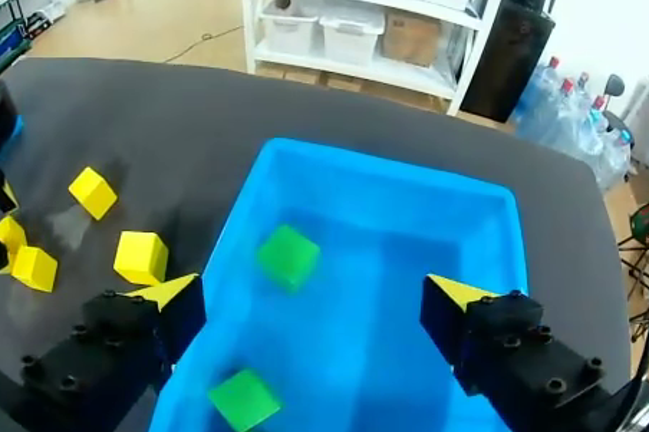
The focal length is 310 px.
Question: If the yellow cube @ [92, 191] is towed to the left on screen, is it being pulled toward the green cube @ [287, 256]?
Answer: No.

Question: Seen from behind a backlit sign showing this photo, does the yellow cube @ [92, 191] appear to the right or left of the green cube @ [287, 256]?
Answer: Right.

